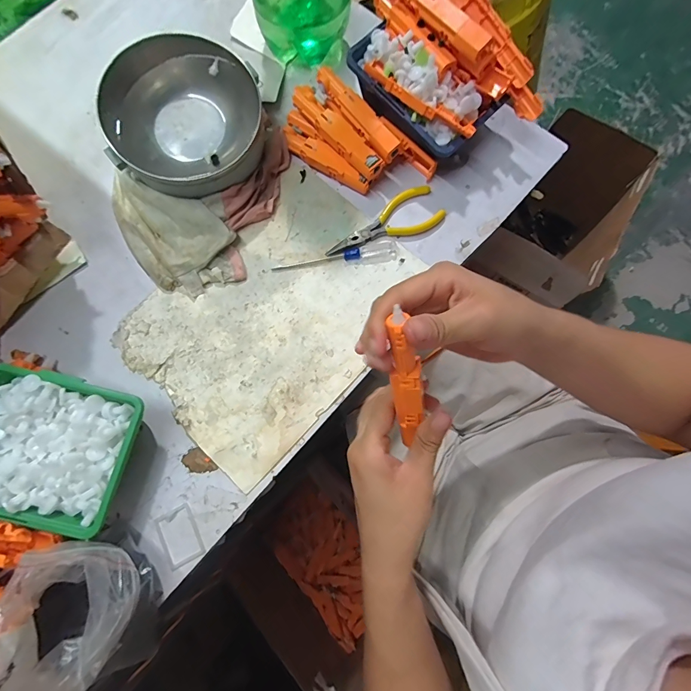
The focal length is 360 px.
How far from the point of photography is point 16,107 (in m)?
0.40

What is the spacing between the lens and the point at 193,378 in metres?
0.34

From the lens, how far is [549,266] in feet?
2.48

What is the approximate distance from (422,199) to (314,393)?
0.23m

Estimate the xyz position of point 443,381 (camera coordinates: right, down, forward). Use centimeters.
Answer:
(11.5, 4.1, 42.0)

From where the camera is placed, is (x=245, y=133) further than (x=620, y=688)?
Yes

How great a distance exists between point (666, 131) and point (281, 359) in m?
1.41

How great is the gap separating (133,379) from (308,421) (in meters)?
0.17

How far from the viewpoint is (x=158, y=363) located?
1.131 ft

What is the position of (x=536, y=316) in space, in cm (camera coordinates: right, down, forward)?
(11.8, -1.8, 22.2)

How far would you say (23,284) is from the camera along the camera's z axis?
34.6 centimetres

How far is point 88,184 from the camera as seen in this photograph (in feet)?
1.27

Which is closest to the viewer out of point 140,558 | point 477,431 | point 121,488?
point 140,558

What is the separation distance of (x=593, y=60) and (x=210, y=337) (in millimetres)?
1455

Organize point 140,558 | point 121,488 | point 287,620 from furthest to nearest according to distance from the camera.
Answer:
point 287,620, point 121,488, point 140,558

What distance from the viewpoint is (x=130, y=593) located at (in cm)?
26.6

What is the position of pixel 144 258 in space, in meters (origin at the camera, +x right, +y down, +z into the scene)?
(-0.203, -0.088, 0.364)

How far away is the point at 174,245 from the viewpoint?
35.5 cm

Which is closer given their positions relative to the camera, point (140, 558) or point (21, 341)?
point (140, 558)

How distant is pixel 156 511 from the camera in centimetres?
31.7

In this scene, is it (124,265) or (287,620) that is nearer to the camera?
(124,265)

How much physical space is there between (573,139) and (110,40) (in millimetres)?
924

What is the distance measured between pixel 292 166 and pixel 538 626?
0.43m
